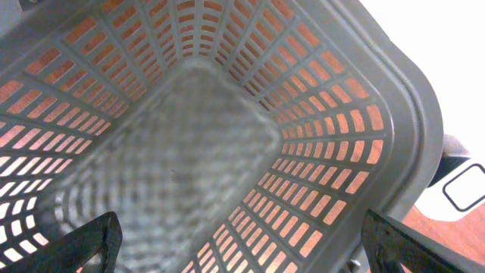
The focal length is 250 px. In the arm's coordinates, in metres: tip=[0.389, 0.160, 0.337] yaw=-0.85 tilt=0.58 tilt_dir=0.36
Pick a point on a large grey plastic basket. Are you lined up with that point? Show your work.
Large grey plastic basket: at (147, 136)
Going straight down, the gripper lands at: (198, 172)
Offset right in the picture: about -0.082 m
Offset up in the picture: about 0.057 m
Picture right, in the arm's axes = (cos(yaw), sin(yaw)) = (cos(-0.85), sin(-0.85)) = (0.660, -0.751)
Picture up, in the arm's axes = (-sin(yaw), cos(yaw)) = (0.751, 0.660)
Move = offset right * picture right + offset up * picture up = -0.082 * (0.660, -0.751) + 0.057 * (0.751, 0.660) = (-0.011, 0.099) m
New position = tip + move = (0.389, 0.160) + (-0.011, 0.099) = (0.378, 0.259) m
Distance to move = sqrt((-0.011)^2 + 0.099^2) = 0.100 m
Lined up (within 0.02 m)? 0.100 >= 0.02, so no
